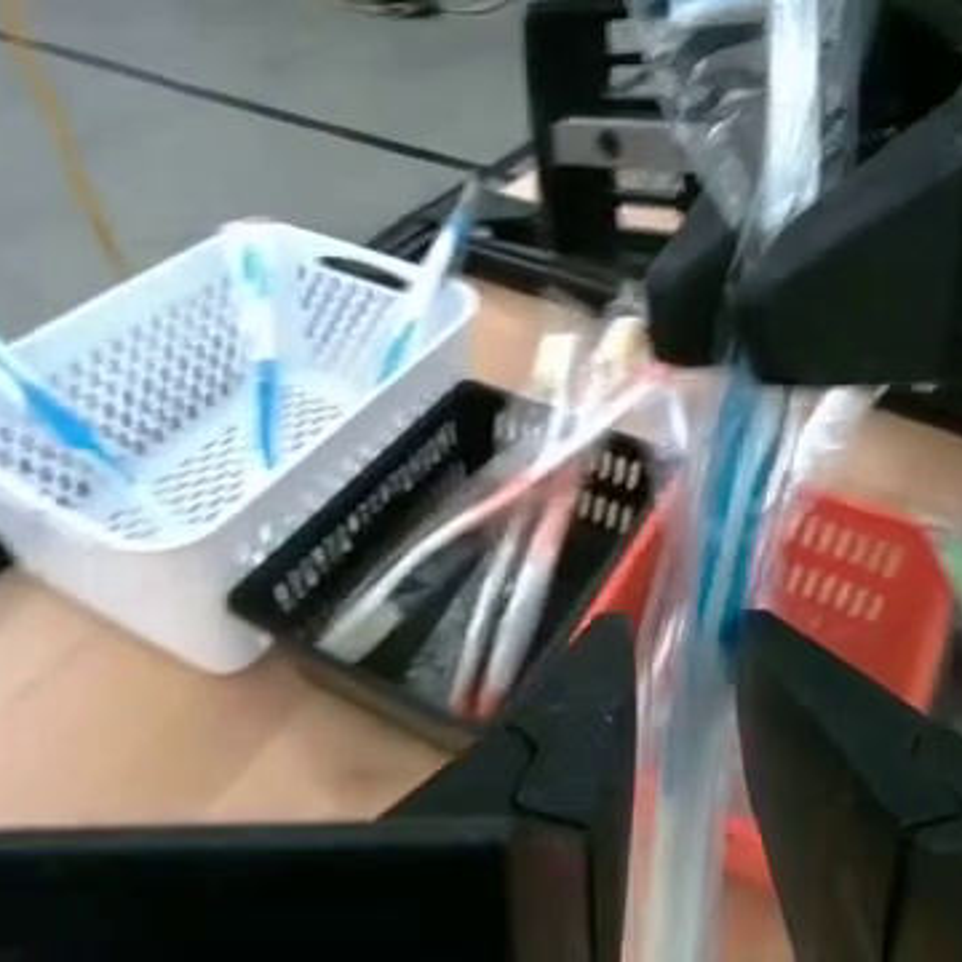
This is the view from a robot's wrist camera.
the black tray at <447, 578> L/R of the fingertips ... Left.
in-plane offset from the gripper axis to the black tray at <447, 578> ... Left by 7 cm; down by 9 cm.
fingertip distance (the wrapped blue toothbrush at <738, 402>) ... 3 cm.
